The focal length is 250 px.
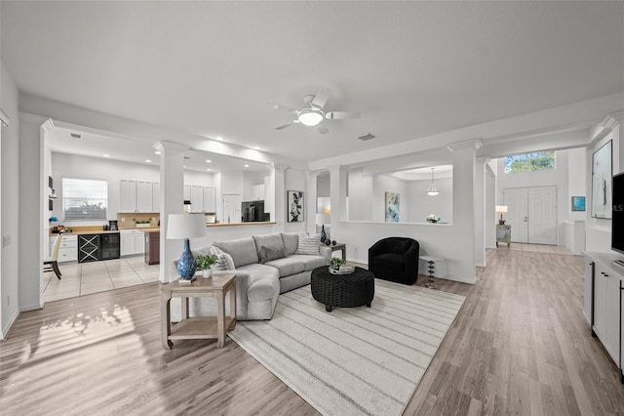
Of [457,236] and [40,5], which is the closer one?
[40,5]

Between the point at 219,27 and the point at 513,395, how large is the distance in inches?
142

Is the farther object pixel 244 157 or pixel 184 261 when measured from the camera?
pixel 244 157

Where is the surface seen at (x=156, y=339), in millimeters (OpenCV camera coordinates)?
(-1624, 1369, 2568)

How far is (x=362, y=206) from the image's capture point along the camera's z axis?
8719 millimetres

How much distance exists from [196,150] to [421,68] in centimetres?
424

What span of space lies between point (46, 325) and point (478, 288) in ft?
19.9

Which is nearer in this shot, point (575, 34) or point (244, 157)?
point (575, 34)

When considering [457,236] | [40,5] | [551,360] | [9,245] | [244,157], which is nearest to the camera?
[40,5]

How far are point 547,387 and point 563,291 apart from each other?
123 inches

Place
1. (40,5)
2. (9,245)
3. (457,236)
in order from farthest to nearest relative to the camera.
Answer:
(457,236), (9,245), (40,5)

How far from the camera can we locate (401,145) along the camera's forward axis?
5340 millimetres

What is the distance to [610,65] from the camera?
253 cm

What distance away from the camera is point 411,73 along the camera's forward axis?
2.67 meters

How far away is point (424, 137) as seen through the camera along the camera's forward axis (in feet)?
16.2

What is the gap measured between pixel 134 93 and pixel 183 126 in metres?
1.22

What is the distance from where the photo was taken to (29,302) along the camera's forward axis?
325 centimetres

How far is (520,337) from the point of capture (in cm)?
260

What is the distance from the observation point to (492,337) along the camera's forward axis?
8.53ft

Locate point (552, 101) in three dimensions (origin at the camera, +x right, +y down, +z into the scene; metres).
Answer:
(3.26, -1.45, 3.33)

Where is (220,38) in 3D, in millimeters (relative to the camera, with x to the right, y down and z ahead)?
(-791, -1468, 2135)

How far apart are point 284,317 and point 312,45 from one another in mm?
2929

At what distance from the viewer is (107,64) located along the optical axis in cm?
254
